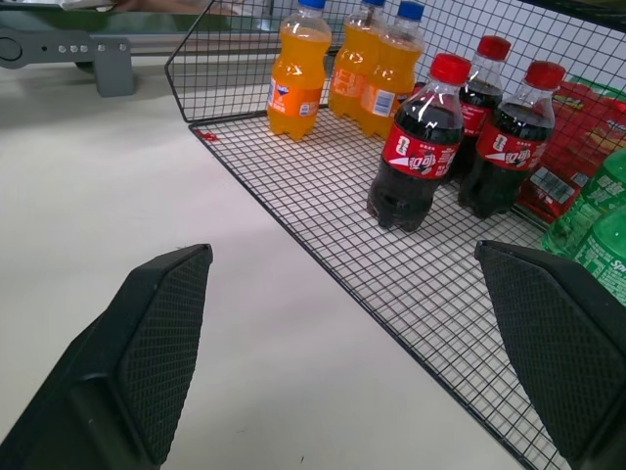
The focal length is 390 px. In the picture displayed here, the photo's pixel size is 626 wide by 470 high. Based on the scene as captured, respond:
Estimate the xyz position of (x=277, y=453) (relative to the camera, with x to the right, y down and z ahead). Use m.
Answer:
(-0.017, 0.118, 0.206)

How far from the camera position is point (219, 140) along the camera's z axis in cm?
44.8

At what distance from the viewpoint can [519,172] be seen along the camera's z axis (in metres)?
0.386

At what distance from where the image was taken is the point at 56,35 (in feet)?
1.349

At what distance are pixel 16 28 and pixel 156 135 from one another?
167 millimetres

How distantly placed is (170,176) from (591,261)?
359mm

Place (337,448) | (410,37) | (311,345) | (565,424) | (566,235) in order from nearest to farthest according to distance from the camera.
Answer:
(565,424), (337,448), (311,345), (566,235), (410,37)

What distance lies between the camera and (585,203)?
0.356m

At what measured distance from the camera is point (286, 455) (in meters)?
0.206

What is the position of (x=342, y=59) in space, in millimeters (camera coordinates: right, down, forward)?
(45, -233, 512)

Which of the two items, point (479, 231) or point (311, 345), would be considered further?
point (479, 231)

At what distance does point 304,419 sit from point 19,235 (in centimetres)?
24.8

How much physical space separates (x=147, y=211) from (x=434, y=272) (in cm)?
26.0

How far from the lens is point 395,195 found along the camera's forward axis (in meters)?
0.356

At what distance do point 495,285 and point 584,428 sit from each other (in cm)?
3.6

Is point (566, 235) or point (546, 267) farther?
point (566, 235)

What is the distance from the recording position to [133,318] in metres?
0.064

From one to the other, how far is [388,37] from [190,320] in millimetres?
465

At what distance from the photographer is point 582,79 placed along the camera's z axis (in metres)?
0.441

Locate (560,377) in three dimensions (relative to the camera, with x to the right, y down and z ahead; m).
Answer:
(0.045, 0.026, 0.069)

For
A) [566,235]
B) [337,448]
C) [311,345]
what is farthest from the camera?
[566,235]

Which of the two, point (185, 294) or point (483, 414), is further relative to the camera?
point (483, 414)

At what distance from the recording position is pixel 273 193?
390mm
